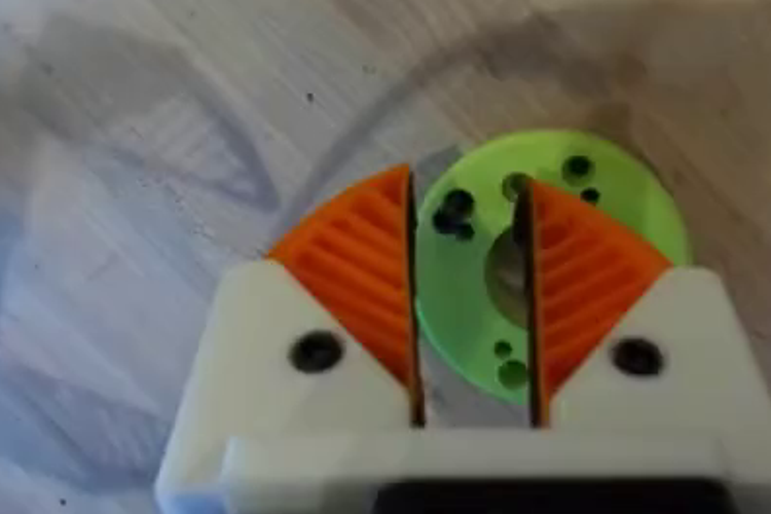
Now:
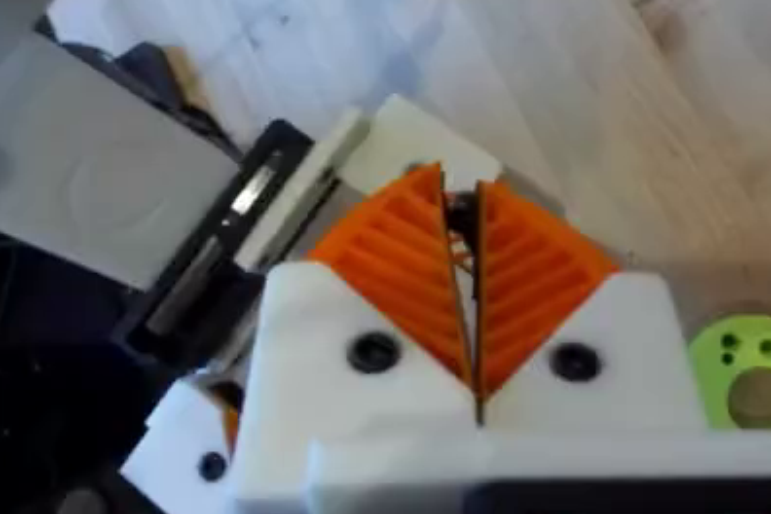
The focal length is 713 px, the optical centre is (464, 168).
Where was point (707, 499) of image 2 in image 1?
on the gripper
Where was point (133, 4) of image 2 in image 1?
out of view
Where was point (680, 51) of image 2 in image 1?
out of view
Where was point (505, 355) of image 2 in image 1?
on the gripper
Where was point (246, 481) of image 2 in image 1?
on the gripper
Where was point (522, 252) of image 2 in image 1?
on the gripper
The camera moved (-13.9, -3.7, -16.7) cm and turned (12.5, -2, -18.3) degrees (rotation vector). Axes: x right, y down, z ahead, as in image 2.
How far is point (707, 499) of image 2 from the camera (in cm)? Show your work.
Match in image 1: it moves with the camera, so can't triangulate
Depth ≈ 10.3 cm
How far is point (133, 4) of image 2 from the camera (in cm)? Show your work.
Match in image 1: out of view, so can't triangulate
Depth ≈ 50.3 cm
